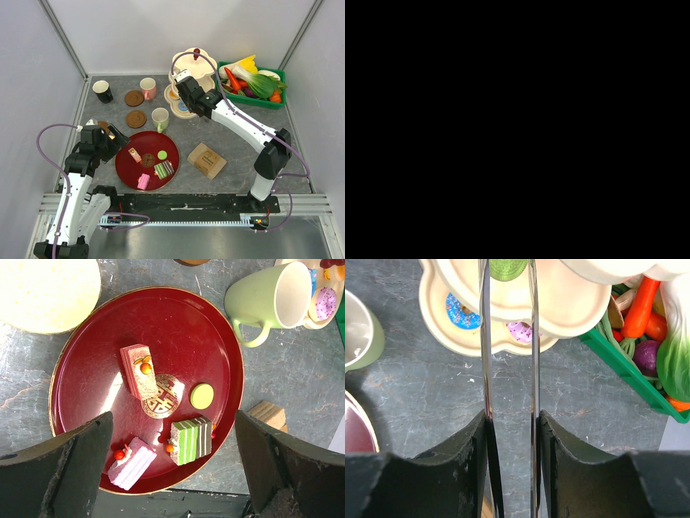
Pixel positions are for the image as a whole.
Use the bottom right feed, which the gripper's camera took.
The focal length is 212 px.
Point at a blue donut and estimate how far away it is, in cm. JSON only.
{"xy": [458, 310], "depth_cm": 30.0}
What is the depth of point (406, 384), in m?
0.313
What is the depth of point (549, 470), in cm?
9.9
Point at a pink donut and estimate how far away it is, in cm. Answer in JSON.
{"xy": [520, 331], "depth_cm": 33.7}
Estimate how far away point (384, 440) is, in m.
0.307
